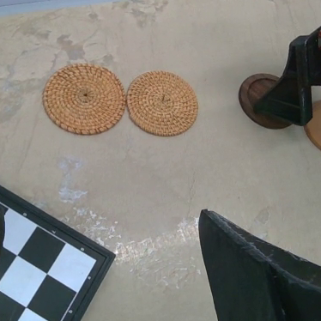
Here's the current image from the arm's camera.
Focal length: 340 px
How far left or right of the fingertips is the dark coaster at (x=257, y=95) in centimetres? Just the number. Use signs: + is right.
20.5

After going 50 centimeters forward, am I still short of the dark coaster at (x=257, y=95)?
no

